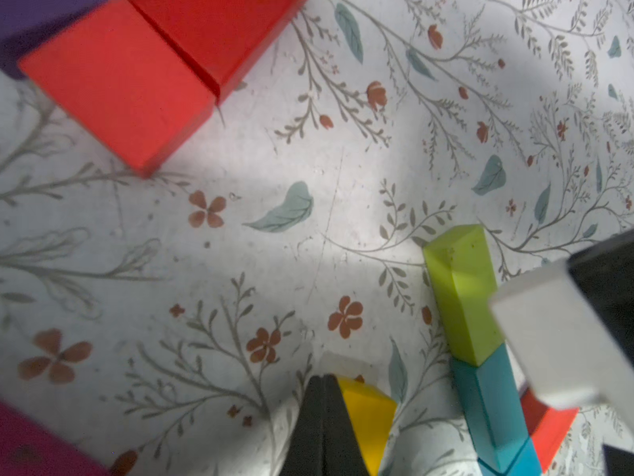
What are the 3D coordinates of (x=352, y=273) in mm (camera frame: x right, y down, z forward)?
(15, 14, 114)

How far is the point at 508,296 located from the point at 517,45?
183mm

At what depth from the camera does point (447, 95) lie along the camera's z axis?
0.141 meters

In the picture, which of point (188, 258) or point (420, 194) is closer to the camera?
point (188, 258)

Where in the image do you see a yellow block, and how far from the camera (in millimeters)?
[369, 411], 102 millimeters

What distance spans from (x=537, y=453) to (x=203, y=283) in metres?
0.205

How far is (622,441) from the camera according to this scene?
0.245m

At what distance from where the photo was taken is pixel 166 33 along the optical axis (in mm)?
71

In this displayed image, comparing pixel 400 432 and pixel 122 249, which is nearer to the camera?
pixel 122 249

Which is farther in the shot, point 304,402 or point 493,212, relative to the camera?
point 493,212

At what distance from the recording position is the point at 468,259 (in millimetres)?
125

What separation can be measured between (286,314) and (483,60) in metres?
0.174

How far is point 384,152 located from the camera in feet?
0.401

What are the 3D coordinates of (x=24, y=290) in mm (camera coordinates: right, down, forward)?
(-76, 13, 70)

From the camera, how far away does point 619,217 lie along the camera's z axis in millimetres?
243

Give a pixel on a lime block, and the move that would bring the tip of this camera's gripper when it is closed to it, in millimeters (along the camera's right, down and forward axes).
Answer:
[461, 288], offset (66, -28, 27)

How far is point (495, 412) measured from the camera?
134 mm

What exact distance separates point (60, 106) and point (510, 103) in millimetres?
216

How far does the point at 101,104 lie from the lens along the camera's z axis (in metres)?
0.064

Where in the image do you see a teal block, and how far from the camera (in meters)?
(487, 404), 0.131 meters
